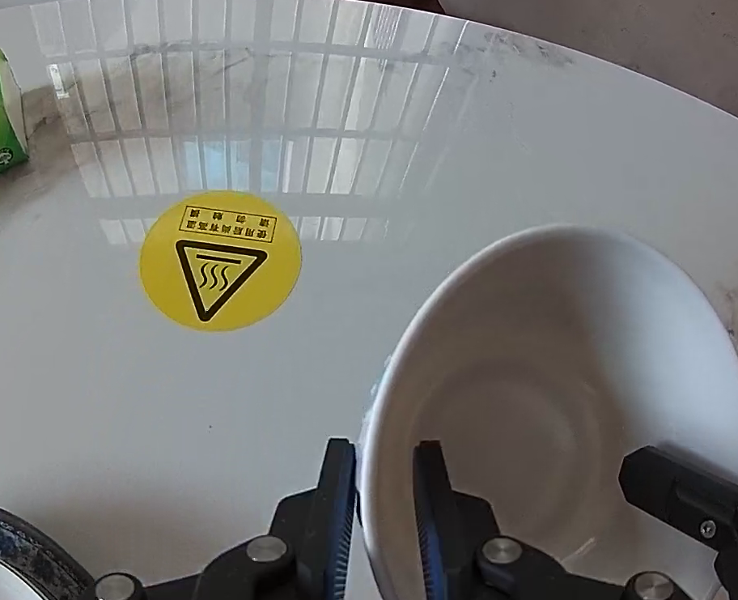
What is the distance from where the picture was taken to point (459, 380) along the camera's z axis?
0.143m

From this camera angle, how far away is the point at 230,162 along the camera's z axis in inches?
12.76

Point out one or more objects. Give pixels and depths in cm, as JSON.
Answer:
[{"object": "round yellow hot-surface sticker", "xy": [219, 260], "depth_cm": 28.8}, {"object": "large white bowl", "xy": [561, 410], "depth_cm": 15.1}]

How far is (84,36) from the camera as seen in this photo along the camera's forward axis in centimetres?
36.8

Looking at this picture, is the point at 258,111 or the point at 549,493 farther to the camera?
the point at 258,111

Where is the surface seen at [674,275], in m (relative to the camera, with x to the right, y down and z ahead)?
(0.081, -0.007, 0.115)

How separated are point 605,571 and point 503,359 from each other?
8.1cm

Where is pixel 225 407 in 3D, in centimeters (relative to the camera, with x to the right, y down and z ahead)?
(-7.6, 5.6, 24.9)

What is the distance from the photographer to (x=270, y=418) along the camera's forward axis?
0.252 meters

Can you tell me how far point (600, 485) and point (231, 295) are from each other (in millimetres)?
216

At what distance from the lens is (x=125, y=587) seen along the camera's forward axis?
62 millimetres

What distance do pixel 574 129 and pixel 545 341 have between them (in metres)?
0.360

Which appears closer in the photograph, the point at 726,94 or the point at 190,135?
the point at 190,135

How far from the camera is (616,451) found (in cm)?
14.6

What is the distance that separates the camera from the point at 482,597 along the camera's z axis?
0.223ft

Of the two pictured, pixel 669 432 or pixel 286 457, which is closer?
pixel 669 432

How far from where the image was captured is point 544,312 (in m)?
0.134

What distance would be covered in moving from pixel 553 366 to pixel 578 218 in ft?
0.855
